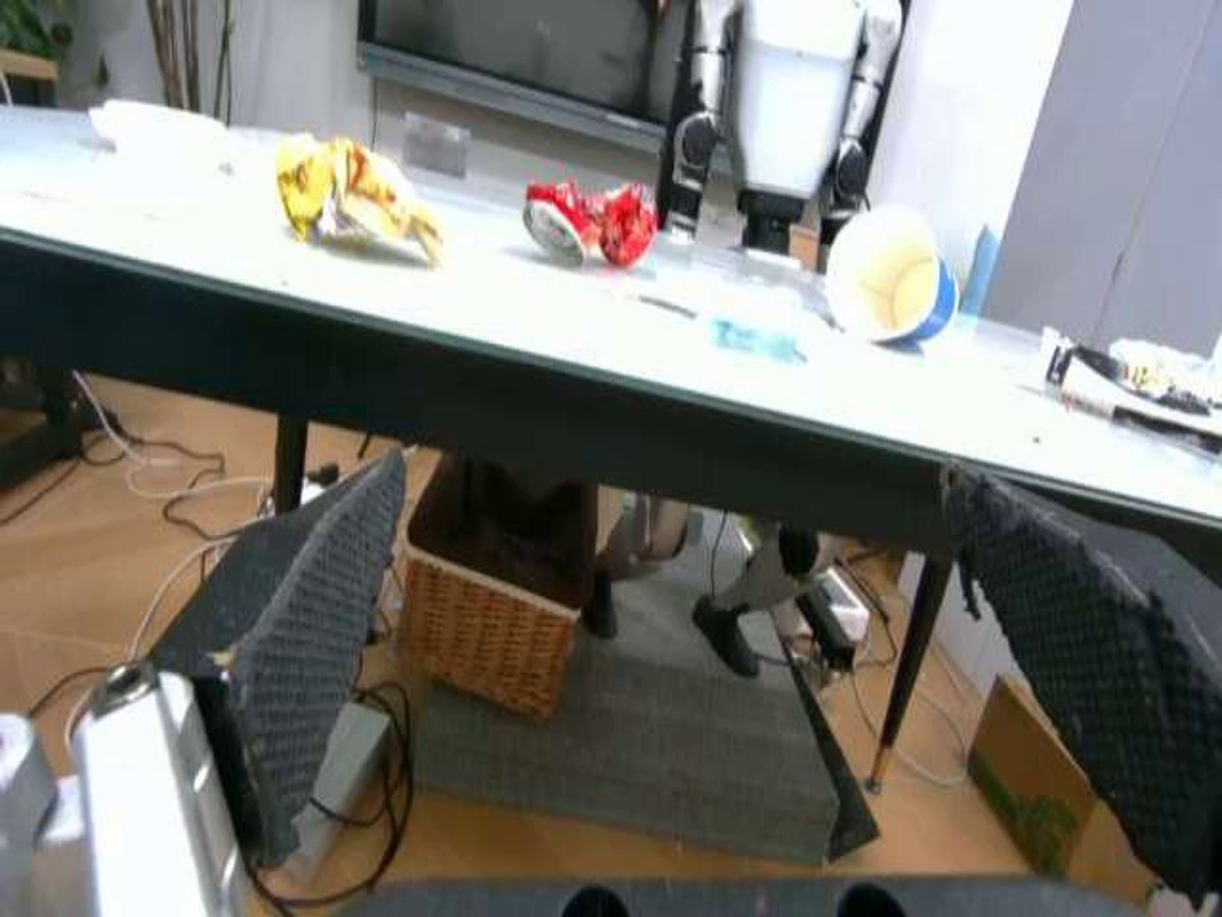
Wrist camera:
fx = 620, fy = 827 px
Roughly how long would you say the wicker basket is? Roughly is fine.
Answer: 0.28 metres
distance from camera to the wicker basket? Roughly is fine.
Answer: 1.05 metres
